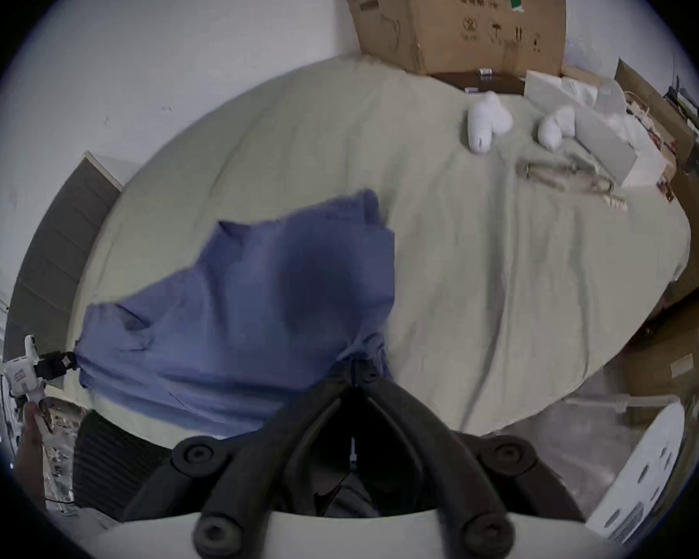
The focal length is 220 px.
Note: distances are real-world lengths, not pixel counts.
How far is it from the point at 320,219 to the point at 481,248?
14.5 centimetres

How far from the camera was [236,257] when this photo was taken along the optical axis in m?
0.214

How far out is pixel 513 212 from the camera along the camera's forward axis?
0.170 m

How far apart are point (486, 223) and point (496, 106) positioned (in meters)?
0.217

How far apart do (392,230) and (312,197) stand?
0.099 meters

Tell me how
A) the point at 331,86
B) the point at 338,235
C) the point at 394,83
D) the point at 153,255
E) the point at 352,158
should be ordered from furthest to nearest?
the point at 331,86, the point at 394,83, the point at 153,255, the point at 352,158, the point at 338,235

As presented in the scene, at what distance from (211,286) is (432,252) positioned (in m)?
0.218

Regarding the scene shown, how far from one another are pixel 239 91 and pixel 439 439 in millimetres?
1209

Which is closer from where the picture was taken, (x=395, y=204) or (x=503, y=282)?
(x=503, y=282)

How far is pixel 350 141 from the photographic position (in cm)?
26.5

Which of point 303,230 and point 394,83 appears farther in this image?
point 394,83

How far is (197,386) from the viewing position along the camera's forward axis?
17.7 cm

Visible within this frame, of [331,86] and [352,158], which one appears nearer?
[352,158]

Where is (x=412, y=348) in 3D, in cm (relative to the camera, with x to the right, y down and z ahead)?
(4.4, 4.8, 14.8)

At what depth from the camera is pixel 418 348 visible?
0.483ft

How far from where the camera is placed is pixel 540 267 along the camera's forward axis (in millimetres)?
144

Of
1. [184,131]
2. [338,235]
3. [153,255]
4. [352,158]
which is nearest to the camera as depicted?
[338,235]

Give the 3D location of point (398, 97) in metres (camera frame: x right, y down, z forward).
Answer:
(0.087, -0.326, 0.308)

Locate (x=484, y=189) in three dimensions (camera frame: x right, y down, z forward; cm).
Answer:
(13.8, -9.1, 18.9)

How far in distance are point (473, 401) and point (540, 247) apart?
0.143m

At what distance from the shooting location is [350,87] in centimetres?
37.5

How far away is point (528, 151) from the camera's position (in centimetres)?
19.9

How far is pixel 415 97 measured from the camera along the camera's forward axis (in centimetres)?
29.8
